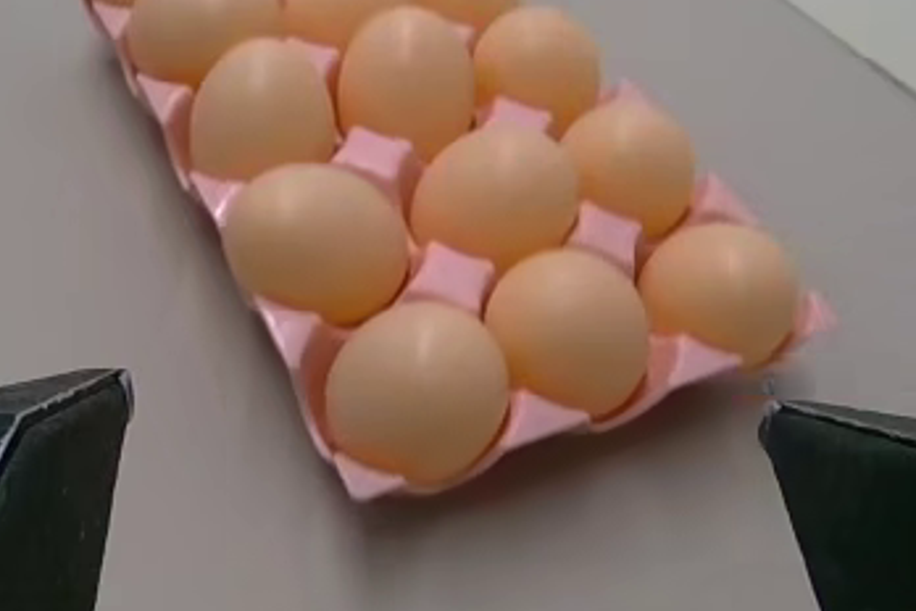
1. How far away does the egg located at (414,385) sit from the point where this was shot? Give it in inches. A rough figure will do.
9 inches.
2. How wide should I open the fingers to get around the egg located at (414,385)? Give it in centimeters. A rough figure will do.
4 centimeters.
